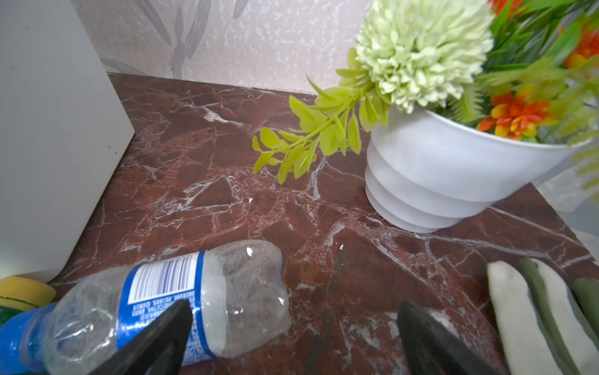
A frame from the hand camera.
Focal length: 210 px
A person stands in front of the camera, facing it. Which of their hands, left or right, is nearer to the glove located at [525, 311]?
left
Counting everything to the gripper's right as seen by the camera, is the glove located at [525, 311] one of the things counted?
yes
